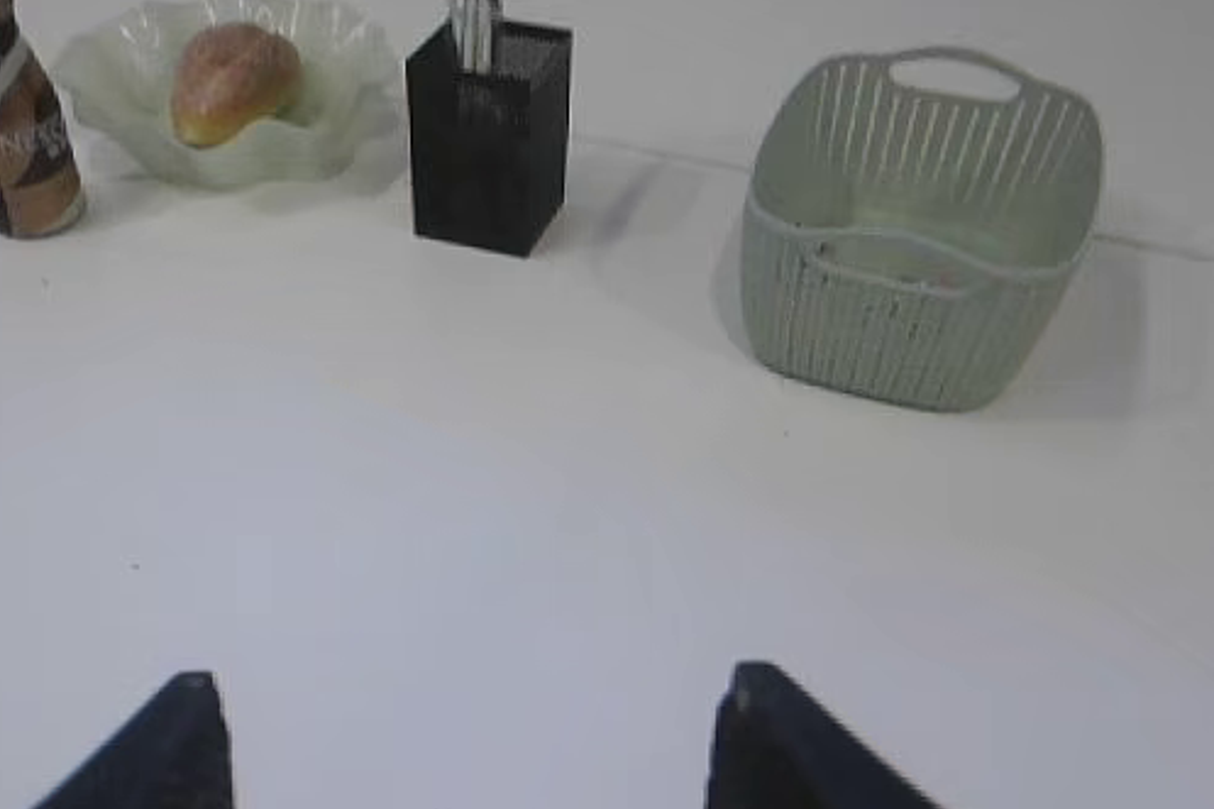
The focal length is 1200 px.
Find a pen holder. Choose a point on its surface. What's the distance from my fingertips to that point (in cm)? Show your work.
Where the fingertips would meet: at (465, 701), depth ≈ 12.1 cm
Pen holder: at (489, 130), depth ≈ 64.4 cm
Ahead = object depth - fingertip depth = 64.4 - 12.1 = 52.3 cm
Right of the fingertips ≈ 0.8 cm
Down from the fingertips ≈ -19.6 cm
Straight-line distance = √(ahead² + right² + down²) = √(52.3² + 0.8² + (-19.6)²) = 55.9 cm
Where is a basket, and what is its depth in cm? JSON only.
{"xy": [946, 265], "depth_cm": 52.1}
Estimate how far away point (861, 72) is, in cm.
67.6
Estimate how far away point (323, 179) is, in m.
0.75
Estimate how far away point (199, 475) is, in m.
0.55
